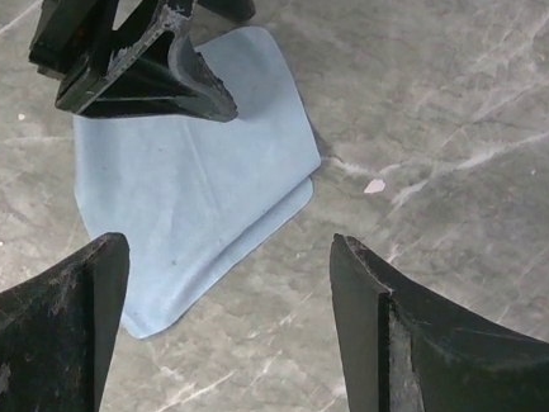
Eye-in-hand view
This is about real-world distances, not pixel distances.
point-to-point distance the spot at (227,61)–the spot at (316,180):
82 millimetres
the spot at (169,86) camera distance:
234 millimetres
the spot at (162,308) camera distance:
300 millimetres
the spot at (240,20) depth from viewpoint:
292 millimetres
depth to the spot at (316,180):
297 millimetres
